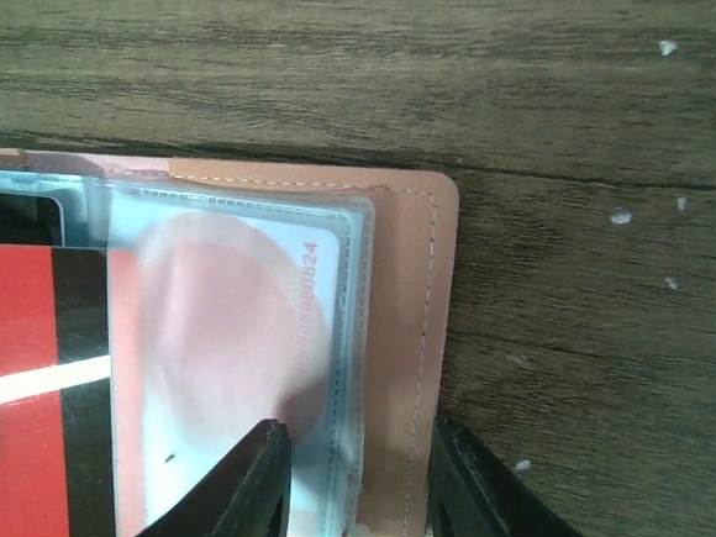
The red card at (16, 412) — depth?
Roughly 0.100 metres from the viewpoint.
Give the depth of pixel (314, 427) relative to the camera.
Close to 0.094 metres.
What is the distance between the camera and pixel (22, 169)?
Maybe 0.116 metres.
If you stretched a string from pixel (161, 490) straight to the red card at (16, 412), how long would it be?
Best guess: 0.035 metres.
